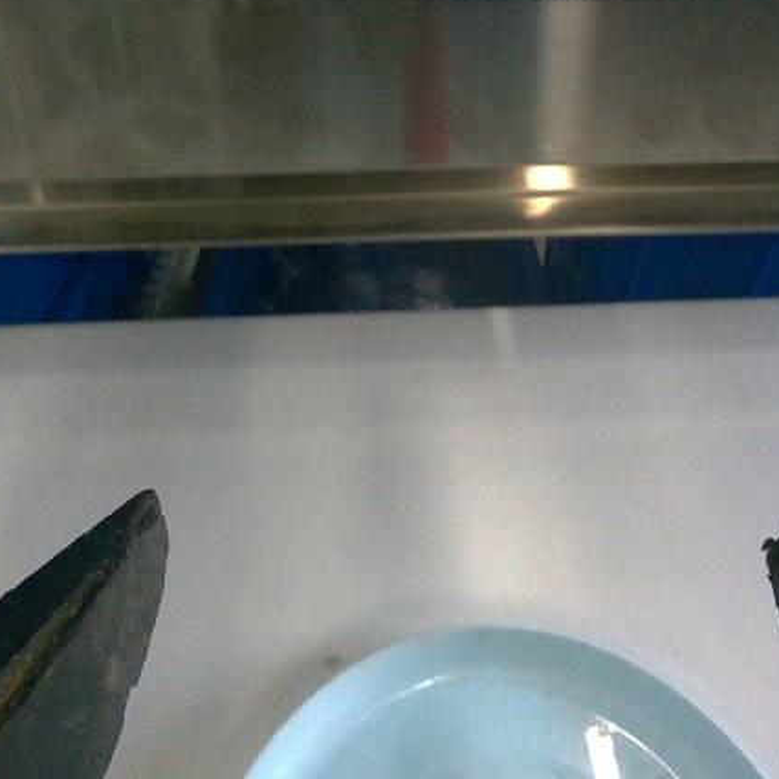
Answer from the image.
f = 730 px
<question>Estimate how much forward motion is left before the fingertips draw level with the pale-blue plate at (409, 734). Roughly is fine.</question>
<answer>around 7 cm</answer>
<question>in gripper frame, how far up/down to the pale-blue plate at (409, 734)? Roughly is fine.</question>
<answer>down by 16 cm</answer>
